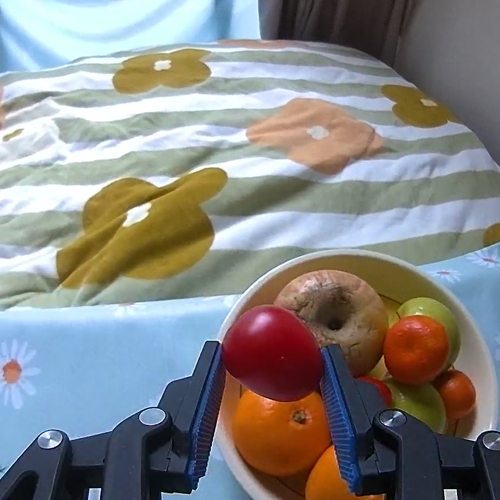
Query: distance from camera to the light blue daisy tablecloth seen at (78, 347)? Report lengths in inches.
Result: 8.7 in
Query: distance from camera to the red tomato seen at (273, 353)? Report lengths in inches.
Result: 4.2 in
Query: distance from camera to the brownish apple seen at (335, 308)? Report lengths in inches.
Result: 7.5 in
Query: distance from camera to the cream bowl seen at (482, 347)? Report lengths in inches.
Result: 8.6 in
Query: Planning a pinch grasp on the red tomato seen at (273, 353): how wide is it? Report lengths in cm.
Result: 3.5 cm
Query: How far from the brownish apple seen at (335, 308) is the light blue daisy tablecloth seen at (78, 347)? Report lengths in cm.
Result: 18.4 cm
